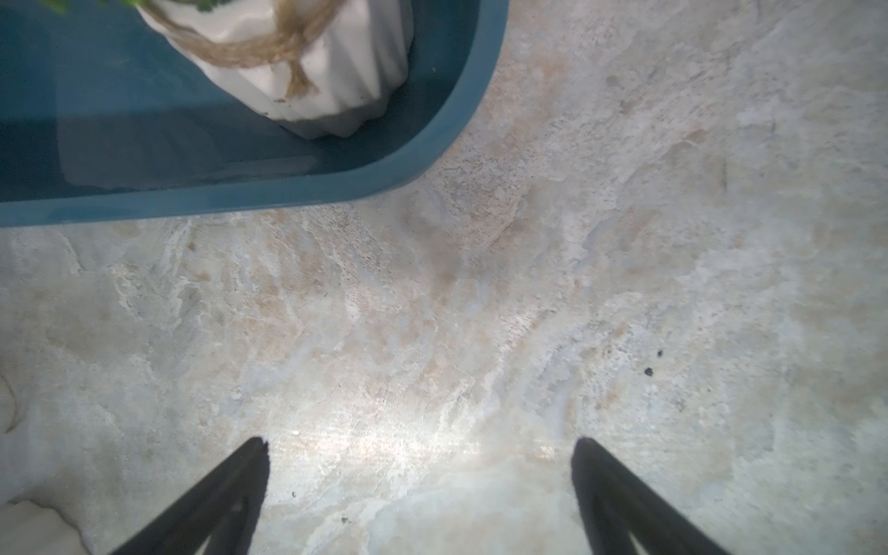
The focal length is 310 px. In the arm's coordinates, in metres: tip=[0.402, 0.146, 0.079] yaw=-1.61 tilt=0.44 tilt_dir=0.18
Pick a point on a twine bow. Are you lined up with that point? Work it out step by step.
Twine bow: pixel (297, 78)
Spot straight below the gripper: (443, 374)
Gap right in the image ~ -0.045 m
Gap up in the image ~ 0.111 m
Image right, in the arm's axes = (cos(yaw), sin(yaw)) = (cos(-1.61), sin(-1.61)) = (-0.039, -0.999)
Image up, in the arm's axes = (-sin(yaw), cos(yaw)) = (0.999, -0.039)
Move = gap right * image right + gap up * image up = -0.045 * (-0.039, -0.999) + 0.111 * (0.999, -0.039) = (0.113, 0.041) m
New position = tip + move = (0.402, 0.146) + (0.113, 0.041) = (0.515, 0.187) m
Length of the move = sqrt(0.113**2 + 0.041**2) = 0.120 m
Lined up (within 0.02 m)? 0.120 >= 0.02, so no
